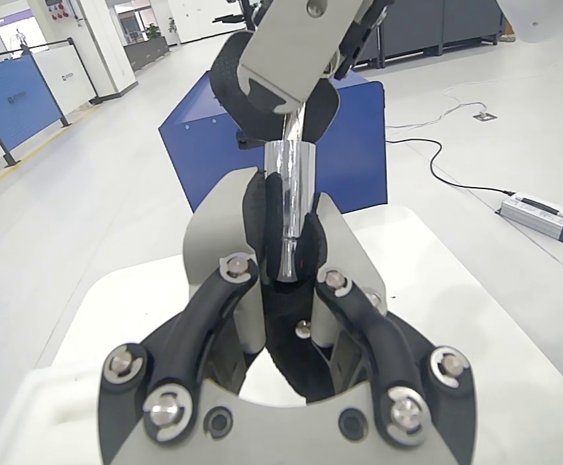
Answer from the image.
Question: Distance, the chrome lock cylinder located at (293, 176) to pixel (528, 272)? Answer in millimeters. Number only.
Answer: 1378

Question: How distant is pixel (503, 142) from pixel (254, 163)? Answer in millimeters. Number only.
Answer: 2002

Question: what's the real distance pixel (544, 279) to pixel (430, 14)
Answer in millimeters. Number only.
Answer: 3629

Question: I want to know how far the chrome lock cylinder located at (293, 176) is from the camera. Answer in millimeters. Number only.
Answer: 111

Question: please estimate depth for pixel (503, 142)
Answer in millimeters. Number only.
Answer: 1891

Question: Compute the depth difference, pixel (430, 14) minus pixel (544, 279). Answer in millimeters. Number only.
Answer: 2267

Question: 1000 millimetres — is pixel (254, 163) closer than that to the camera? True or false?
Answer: true

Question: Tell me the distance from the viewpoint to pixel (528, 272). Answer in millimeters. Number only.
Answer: 1135

